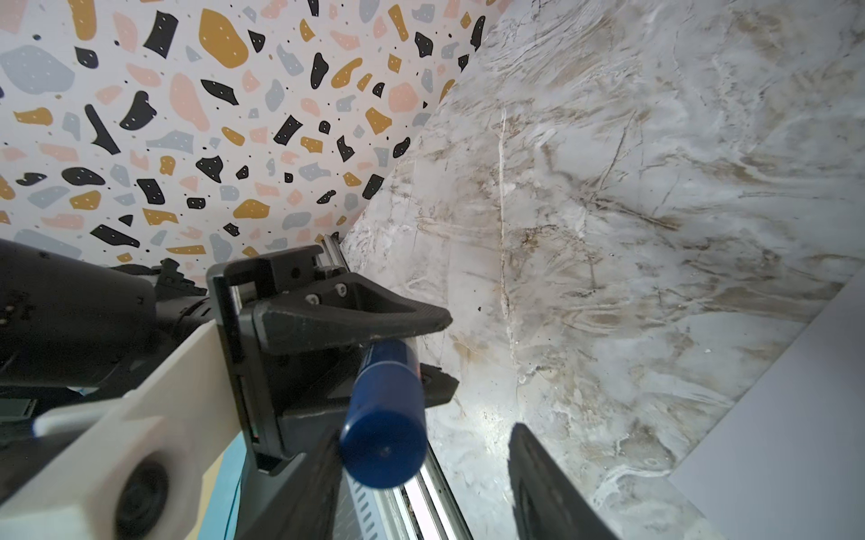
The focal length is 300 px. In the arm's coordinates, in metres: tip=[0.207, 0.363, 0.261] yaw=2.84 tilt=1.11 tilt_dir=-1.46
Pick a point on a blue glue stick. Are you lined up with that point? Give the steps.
Blue glue stick: pixel (386, 411)
Spot straight below the gripper: (422, 440)
Gap right in the image ≈ 0.001 m
Gap up in the image ≈ 0.007 m
Image right, in the arm's axes = (cos(yaw), sin(yaw)) = (cos(2.84), sin(2.84)) = (-0.955, 0.297)
Image up, in the arm's axes = (-sin(yaw), cos(yaw)) = (-0.297, -0.955)
Move = gap right · image right + gap up · image up = 0.001 · (-0.955, 0.297) + 0.007 · (-0.297, -0.955) = (-0.003, -0.006) m
Goal = tip + move = (0.207, 0.363) + (-0.003, -0.006) = (0.204, 0.357) m
Length of the move = √((-0.003)² + (-0.006)²) = 0.007 m
Lined up (within 0.02 m)? 0.007 < 0.02, so yes
